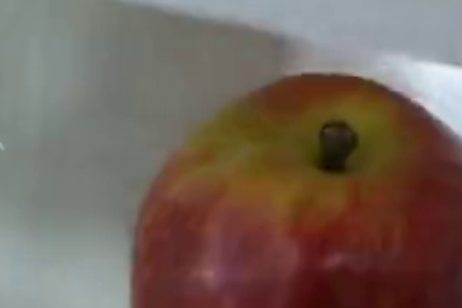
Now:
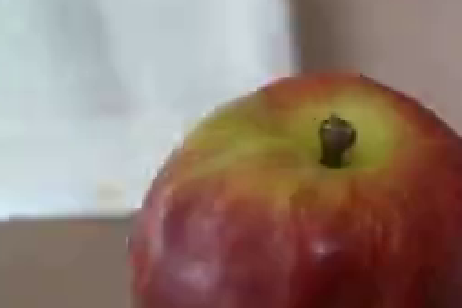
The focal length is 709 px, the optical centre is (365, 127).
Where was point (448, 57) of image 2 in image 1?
out of view
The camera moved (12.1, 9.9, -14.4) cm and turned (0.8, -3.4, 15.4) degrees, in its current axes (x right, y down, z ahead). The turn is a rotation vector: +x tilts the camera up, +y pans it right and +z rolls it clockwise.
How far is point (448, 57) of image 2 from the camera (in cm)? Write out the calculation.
In image 1: out of view, so can't triangulate
Estimated depth ≈ 35.1 cm
